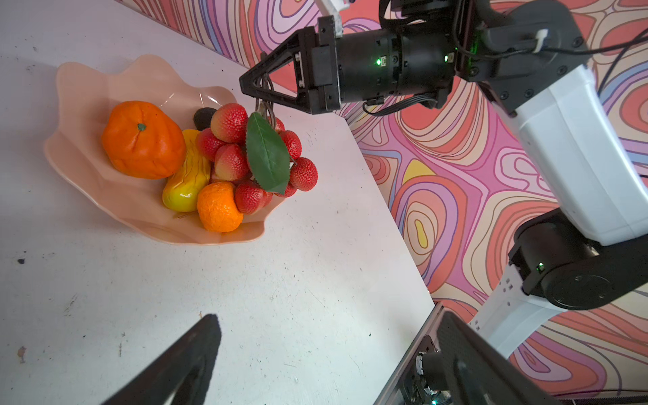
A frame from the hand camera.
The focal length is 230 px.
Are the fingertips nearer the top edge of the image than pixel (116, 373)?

Yes.

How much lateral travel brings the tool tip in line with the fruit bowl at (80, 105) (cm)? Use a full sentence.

The lateral move that lines the hand up with the fruit bowl at (80, 105) is 24.1 cm to the left.

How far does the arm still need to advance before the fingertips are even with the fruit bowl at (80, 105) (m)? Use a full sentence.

The gripper's remaining advance to be level with the fruit bowl at (80, 105) is 0.182 m.

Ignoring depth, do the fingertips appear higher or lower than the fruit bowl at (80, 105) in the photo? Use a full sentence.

The fingertips are lower in the photo.

